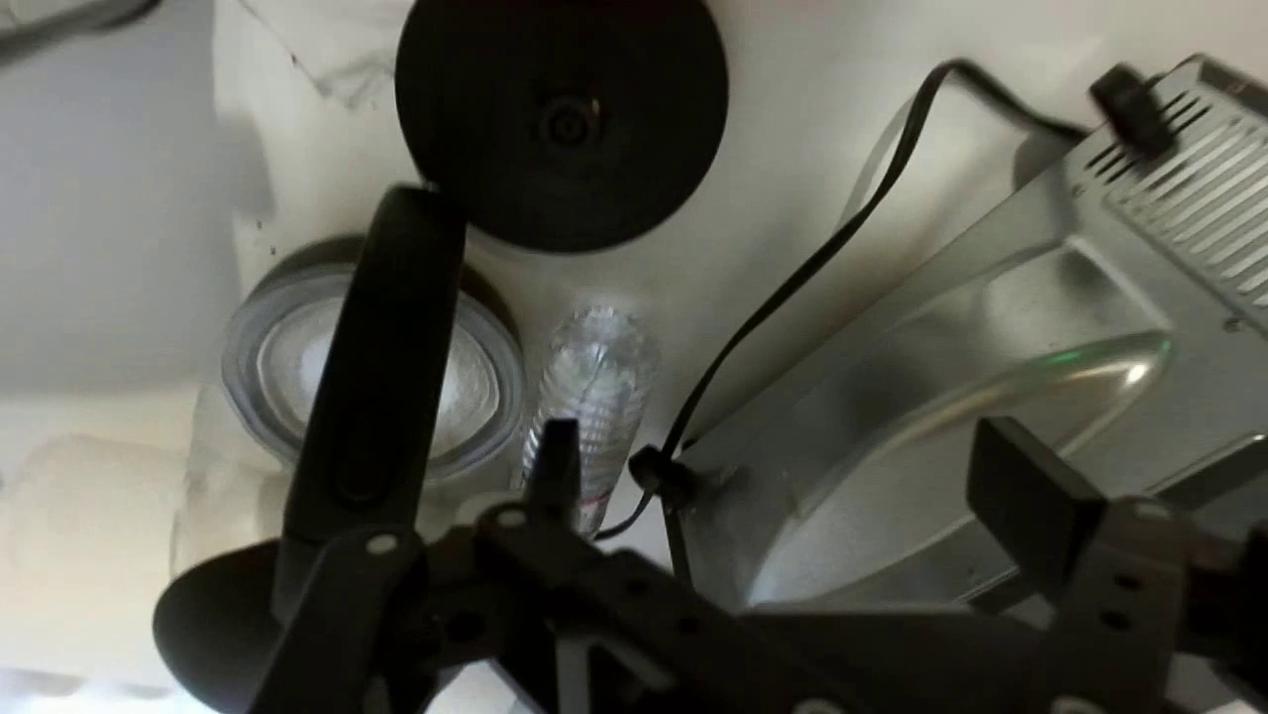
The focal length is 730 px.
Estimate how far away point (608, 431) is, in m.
0.403
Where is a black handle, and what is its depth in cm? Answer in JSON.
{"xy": [371, 422], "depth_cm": 22.4}
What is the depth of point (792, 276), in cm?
40.7
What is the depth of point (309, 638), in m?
0.089
